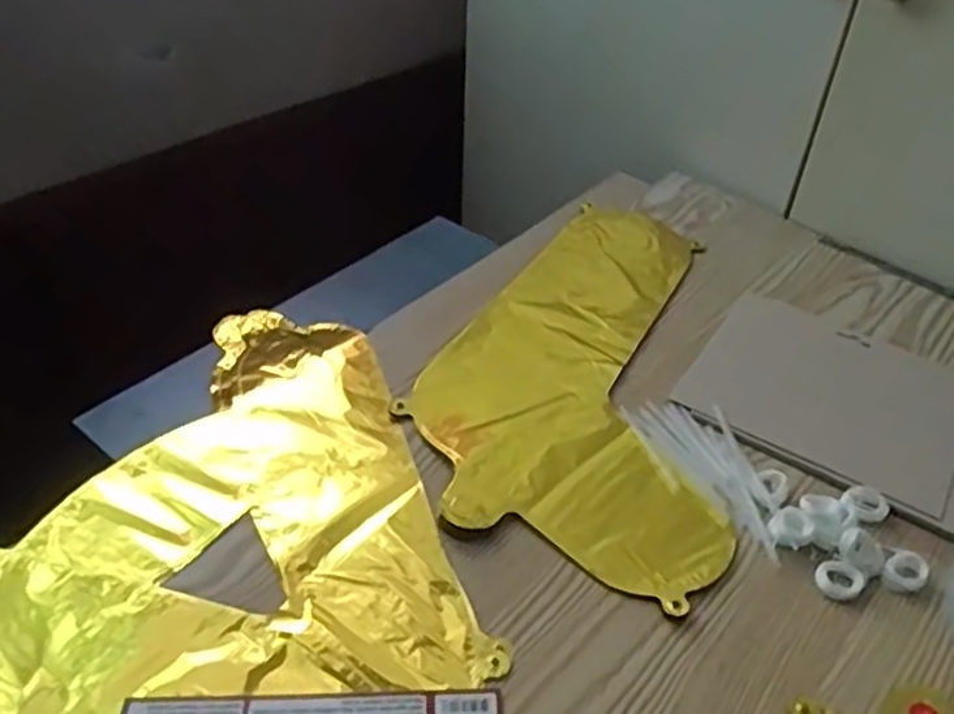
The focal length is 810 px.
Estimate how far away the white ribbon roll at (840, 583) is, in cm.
48.4
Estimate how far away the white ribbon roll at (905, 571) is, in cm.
48.7
